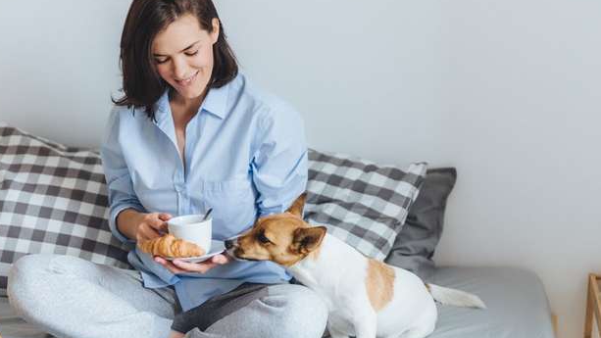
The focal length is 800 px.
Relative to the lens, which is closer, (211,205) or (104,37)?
(211,205)

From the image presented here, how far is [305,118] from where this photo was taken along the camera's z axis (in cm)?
234

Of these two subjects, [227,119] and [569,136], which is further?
[569,136]

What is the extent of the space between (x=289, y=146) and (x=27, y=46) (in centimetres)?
104

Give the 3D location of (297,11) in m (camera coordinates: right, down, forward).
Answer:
(-0.01, -0.45, 2.26)

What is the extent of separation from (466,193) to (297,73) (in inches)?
23.4

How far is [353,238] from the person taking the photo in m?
2.10

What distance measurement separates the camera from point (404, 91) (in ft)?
7.42

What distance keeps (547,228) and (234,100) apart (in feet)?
3.29

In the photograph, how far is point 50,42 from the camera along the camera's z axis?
2399mm

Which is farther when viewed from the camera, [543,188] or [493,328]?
[543,188]

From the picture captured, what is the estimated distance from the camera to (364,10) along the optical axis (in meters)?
2.22

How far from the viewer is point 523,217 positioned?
2.28 meters

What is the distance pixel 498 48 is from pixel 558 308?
772 millimetres

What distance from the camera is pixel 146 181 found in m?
1.84

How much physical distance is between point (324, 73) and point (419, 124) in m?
0.31

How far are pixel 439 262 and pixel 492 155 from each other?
36cm

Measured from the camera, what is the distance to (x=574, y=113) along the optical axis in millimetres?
2180

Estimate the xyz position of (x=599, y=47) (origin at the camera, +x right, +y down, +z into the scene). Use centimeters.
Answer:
(79, -32, 213)

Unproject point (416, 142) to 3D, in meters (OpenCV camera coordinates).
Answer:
(0.33, -0.08, 2.30)

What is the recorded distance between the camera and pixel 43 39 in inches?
94.5
